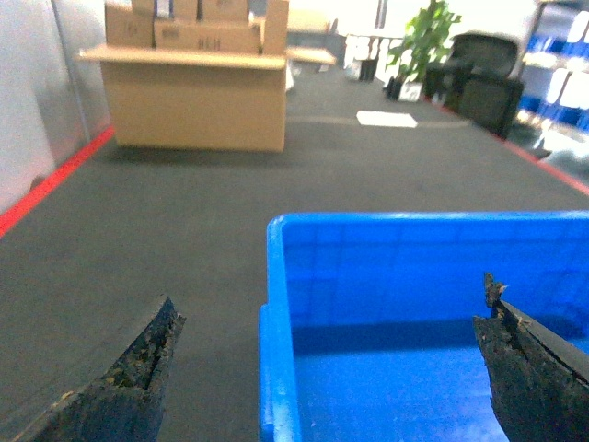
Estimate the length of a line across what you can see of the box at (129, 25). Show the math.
True size ≈ 11.4 cm
Opposite edges: (106, 24), (153, 27)
Size in the image = √((153 - 106)² + (27 - 24)²) = 47 px
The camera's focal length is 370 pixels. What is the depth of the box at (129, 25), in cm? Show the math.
Depth = focal length × true size / size in the image = 370 × 11.4 / 47 = 89.7 cm
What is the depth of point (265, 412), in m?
0.197
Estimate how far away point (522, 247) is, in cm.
43.2
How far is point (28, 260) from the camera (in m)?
0.583
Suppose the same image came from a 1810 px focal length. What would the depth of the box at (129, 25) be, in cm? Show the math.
Depth = focal length × true size / size in the image = 1810 × 11.4 / 47 = 439.0 cm
